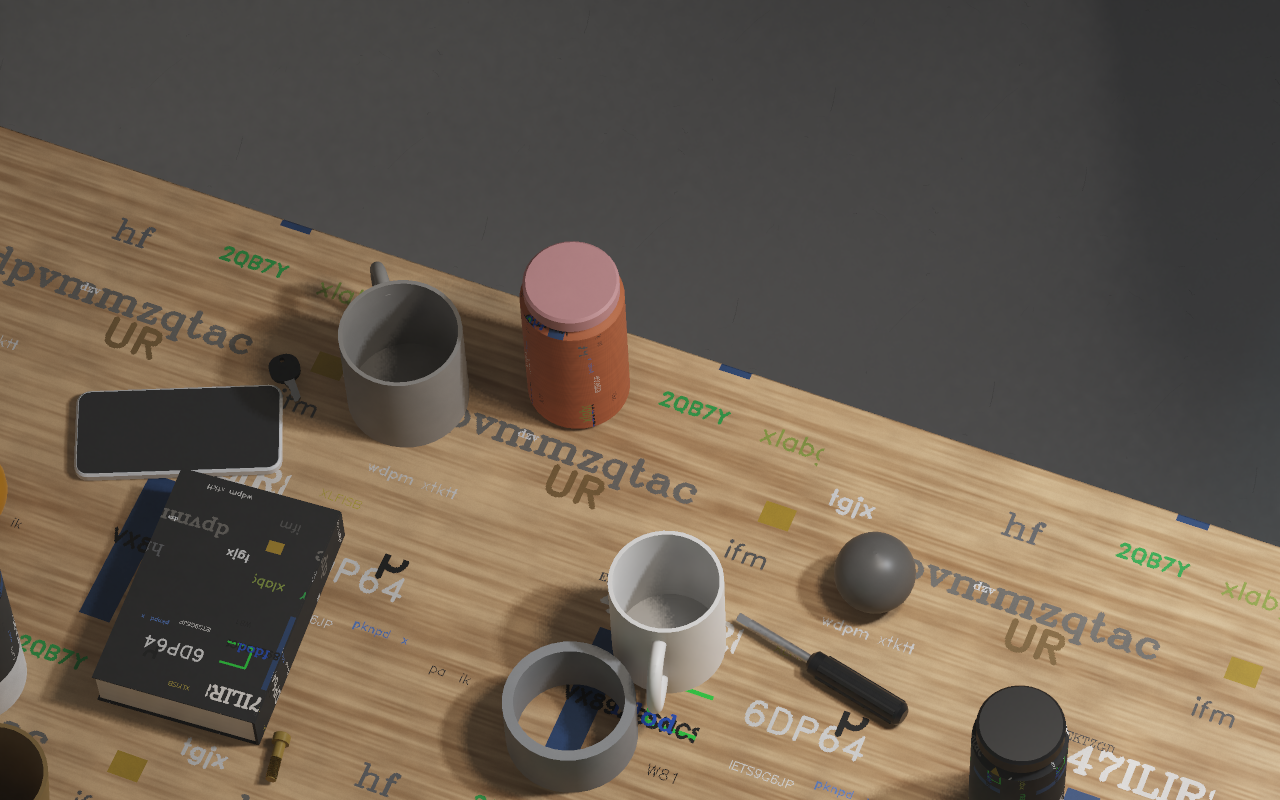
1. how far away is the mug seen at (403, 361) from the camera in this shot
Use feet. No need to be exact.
The camera is 12 feet from the mug seen at (403, 361).
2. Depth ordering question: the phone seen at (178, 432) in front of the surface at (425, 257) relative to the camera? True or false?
true
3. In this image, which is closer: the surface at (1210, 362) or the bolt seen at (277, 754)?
The bolt seen at (277, 754) is in front.
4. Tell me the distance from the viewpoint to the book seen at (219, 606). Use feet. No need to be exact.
It's 12 feet away.
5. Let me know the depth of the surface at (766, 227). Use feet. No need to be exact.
It's roughly 16 feet from the lens.
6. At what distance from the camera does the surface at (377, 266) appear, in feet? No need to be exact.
12 feet or so.
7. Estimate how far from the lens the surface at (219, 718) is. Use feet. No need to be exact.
It's roughly 12 feet from the lens.
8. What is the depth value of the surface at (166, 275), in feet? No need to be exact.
12 feet or so.
